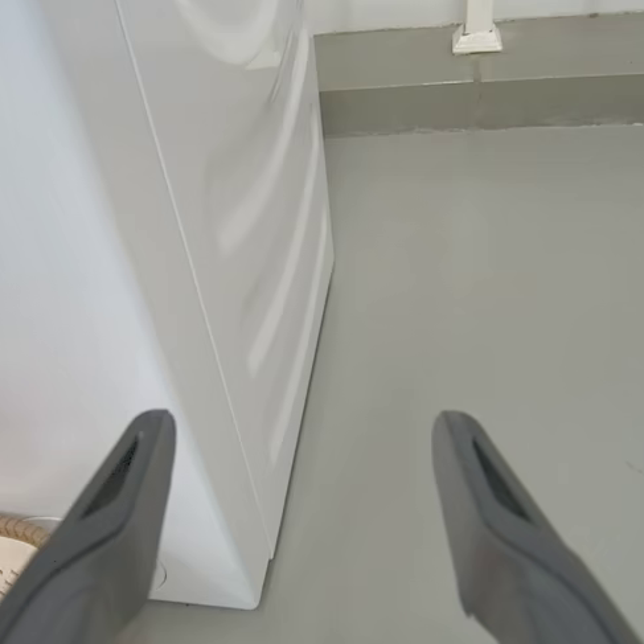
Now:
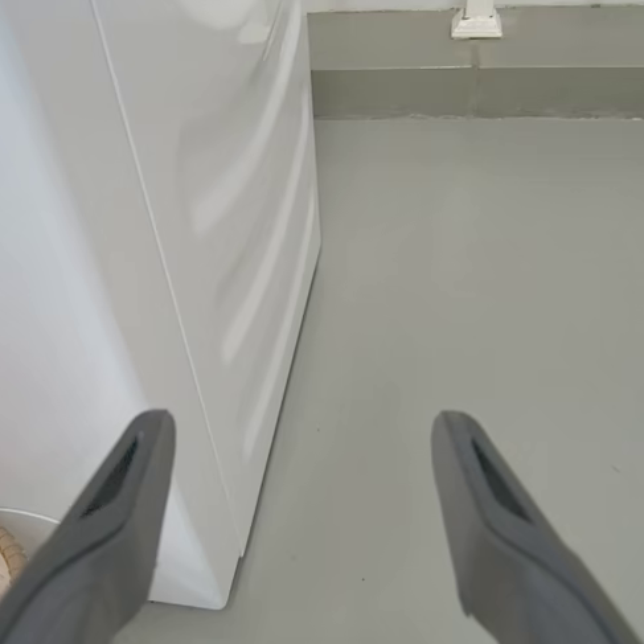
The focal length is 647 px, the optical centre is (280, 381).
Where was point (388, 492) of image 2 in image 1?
[410, 494]
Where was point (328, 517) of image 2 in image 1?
[353, 520]
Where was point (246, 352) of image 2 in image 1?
[270, 363]
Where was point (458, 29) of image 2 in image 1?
[459, 45]
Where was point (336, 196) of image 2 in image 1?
[347, 211]
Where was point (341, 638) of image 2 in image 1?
[371, 633]
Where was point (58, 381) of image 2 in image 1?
[103, 393]
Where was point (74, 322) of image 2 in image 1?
[119, 337]
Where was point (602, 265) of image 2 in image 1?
[610, 267]
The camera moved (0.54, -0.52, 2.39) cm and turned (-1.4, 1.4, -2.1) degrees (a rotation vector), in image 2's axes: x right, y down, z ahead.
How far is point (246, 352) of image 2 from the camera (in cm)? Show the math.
Same point in image 1: (270, 363)
Lens distortion: small
With the camera's turn undone = (270, 363) rotated by (1.4, -1.4, 2.1) degrees = (255, 347)
Shift in x = 255 - 246 = 9 px, too small to triangulate
Depth by eye ≈ 45.0 cm
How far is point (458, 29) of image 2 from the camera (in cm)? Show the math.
Same point in image 1: (459, 45)
Lens distortion: small
With the camera's turn undone = (459, 45) rotated by (1.4, -1.4, 2.1) degrees = (457, 34)
Shift in y = 34 - 29 = 5 px, too small to triangulate
Depth by eye ≈ 98.7 cm
